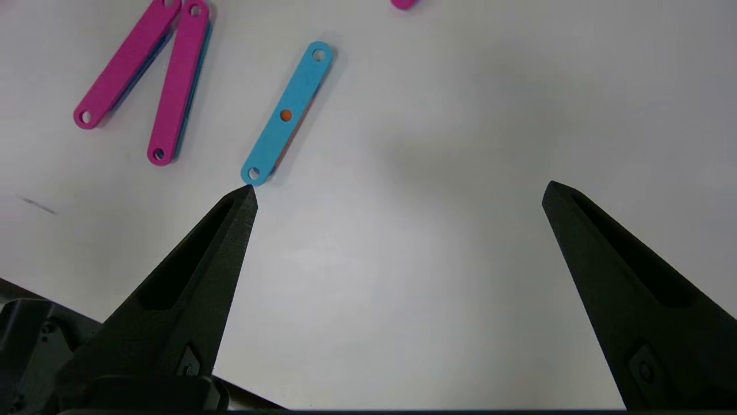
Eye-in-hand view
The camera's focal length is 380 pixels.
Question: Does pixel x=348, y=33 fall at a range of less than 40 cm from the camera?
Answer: Yep.

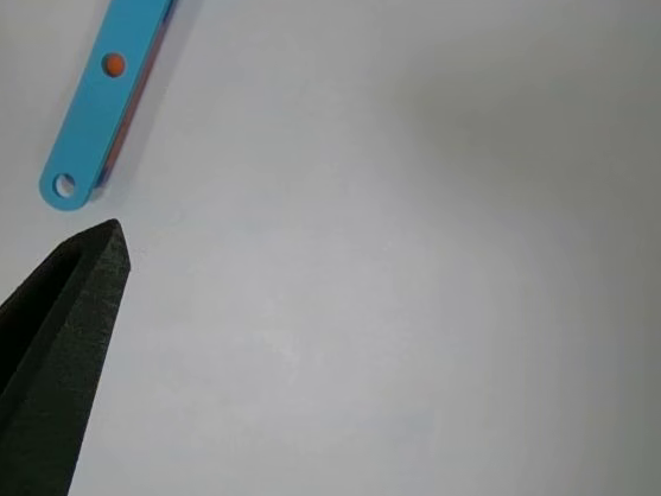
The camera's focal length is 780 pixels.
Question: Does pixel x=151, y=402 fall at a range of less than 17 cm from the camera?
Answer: Nope.

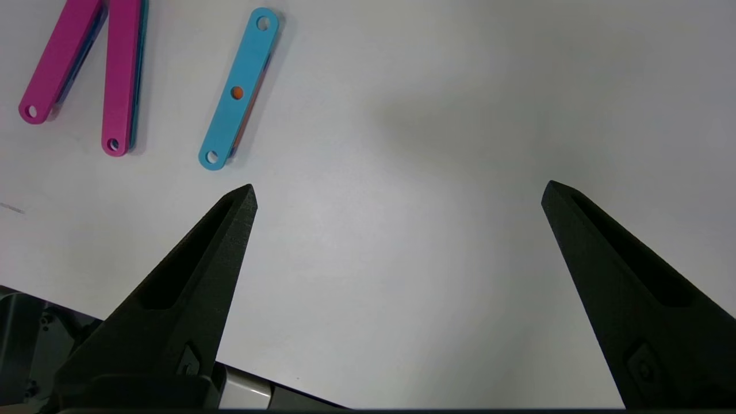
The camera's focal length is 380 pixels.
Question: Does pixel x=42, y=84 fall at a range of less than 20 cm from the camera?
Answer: Nope.

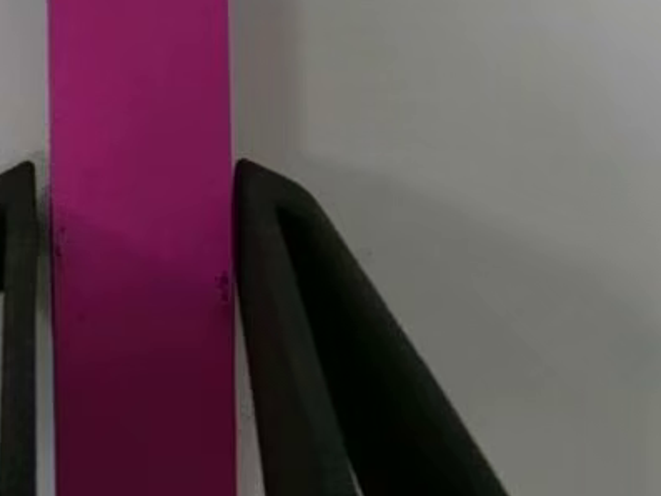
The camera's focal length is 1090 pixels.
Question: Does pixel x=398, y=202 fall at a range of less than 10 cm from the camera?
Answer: Nope.

